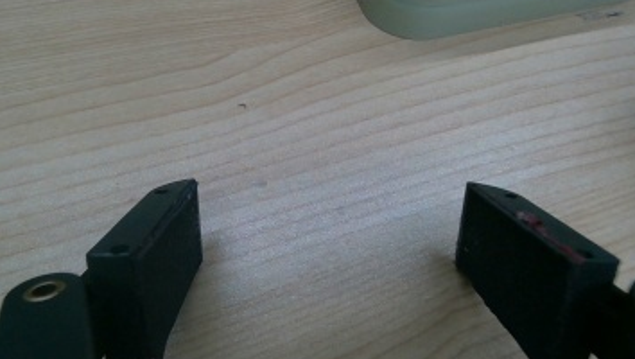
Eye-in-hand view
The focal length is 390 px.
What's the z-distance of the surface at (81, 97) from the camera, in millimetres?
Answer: About 127 mm from the camera.
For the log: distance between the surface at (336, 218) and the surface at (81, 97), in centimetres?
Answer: I'd say 9.5 cm.
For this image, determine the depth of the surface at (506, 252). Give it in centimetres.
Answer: It's roughly 7.8 cm from the lens.
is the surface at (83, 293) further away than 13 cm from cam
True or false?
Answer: false
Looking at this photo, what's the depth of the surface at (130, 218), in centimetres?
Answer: I'd say 7.1 cm.
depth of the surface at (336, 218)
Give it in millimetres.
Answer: Depth: 112 mm.
